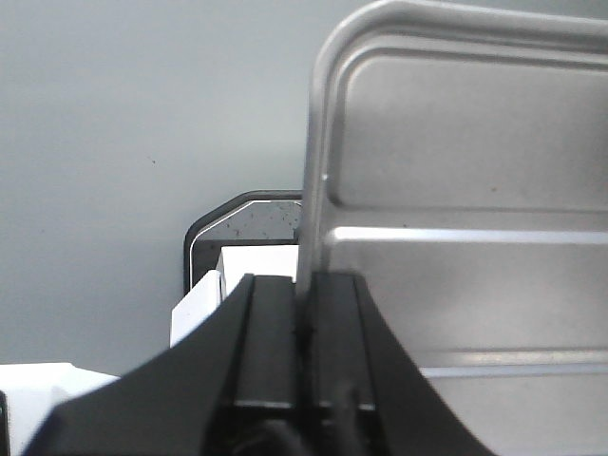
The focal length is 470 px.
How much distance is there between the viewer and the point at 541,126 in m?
0.13

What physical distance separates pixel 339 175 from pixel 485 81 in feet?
0.15

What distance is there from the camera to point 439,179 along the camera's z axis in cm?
13.5

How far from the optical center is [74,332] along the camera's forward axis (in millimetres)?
981

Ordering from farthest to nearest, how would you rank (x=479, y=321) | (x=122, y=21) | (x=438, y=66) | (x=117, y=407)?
(x=122, y=21)
(x=479, y=321)
(x=438, y=66)
(x=117, y=407)

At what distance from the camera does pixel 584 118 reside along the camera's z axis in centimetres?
13.5

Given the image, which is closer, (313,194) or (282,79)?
(313,194)

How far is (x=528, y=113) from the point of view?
0.13m

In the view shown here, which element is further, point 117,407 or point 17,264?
point 17,264

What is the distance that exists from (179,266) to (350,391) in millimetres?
969

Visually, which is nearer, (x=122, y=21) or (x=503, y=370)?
(x=503, y=370)

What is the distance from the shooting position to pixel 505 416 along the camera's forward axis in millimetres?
165

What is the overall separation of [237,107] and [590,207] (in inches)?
35.72

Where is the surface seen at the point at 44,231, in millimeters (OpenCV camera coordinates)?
(-504, 48, 961)

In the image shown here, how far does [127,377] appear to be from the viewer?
74 mm

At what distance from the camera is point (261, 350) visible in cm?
9.4

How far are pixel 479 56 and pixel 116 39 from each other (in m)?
0.97

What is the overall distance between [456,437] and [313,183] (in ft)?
0.23

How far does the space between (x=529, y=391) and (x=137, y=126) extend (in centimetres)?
93.4

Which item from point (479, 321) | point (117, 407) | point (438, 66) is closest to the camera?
point (117, 407)

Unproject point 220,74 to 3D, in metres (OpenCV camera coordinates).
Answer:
(-0.151, -0.281, 0.993)

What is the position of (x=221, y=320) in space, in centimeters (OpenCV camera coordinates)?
(-1.5, 2.4, 9.9)

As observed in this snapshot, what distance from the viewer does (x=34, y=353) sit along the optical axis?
3.189ft
